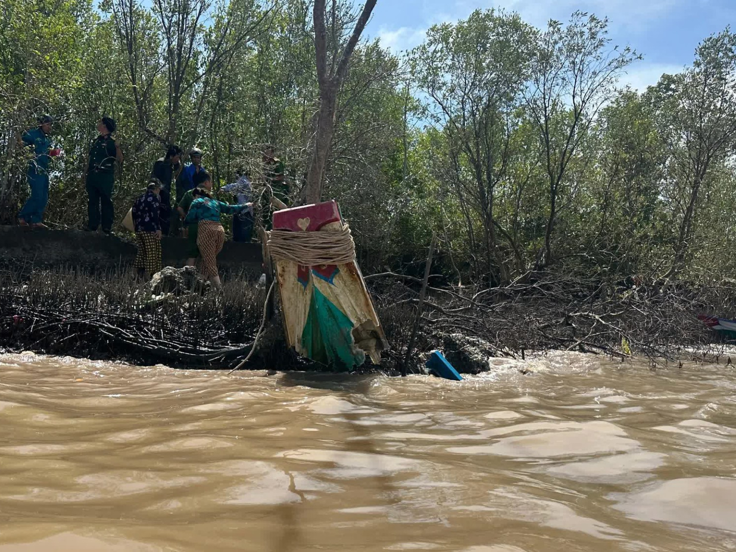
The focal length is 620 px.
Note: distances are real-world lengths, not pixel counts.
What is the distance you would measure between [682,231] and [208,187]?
521 inches

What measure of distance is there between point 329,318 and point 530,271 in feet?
20.9

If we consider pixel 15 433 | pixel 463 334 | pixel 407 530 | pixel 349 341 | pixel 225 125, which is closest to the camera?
pixel 407 530

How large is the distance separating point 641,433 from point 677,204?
664 inches

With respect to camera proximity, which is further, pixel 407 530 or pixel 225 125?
pixel 225 125

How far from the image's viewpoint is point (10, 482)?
6.41 ft

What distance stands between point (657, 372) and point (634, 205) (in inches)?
474

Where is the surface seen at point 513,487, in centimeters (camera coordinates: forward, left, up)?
(216, -50, -72)

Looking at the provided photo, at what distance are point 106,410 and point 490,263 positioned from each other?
1404 centimetres

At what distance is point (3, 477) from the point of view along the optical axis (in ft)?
6.54

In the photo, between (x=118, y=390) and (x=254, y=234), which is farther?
(x=254, y=234)

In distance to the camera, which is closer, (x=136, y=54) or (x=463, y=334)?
(x=463, y=334)

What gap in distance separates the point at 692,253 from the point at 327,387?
15324 mm

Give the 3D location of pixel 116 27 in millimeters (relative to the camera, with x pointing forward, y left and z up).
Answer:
(12940, 5288, 5233)

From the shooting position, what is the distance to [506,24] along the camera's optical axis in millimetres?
16192

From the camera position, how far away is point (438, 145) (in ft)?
61.2

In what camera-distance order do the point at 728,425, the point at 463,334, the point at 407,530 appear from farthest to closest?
the point at 463,334 > the point at 728,425 > the point at 407,530

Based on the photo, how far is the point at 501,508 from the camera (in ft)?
6.27

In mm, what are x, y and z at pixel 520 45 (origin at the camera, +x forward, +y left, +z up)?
(16285, -3921, 5937)

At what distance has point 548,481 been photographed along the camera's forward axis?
231 centimetres

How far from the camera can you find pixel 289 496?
1.94 meters

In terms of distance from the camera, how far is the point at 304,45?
15704 mm

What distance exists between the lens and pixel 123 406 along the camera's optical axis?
11.7ft
